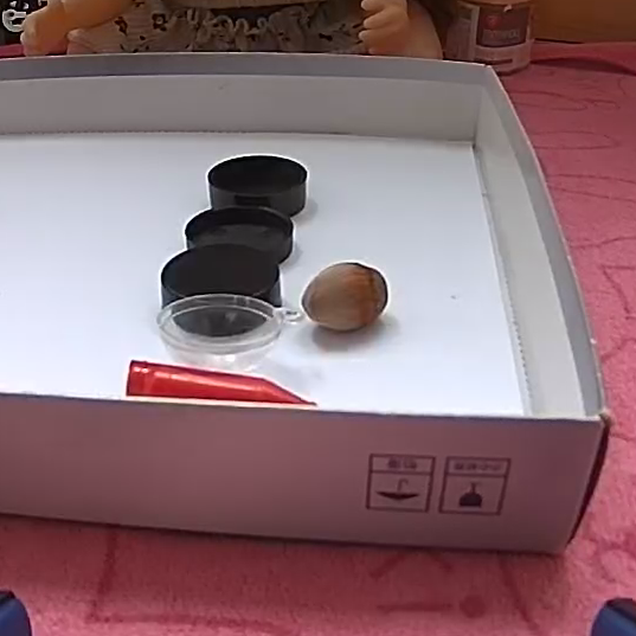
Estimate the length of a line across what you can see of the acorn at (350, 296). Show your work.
Actual span ≈ 2.2 cm
Edges: (303, 296), (387, 296)
Span in pixels = 387 - 303 = 84 px
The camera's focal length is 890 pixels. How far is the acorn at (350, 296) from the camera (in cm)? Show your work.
Distance from the camera = focal length × actual span / span in pixels = 890 × 2.2 / 84 = 23.3 cm
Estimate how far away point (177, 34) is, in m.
0.42
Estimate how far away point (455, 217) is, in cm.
29.5
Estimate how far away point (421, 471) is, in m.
0.16
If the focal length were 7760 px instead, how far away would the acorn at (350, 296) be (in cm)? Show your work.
Distance from the camera = focal length × actual span / span in pixels = 7760 × 2.2 / 84 = 203.2 cm
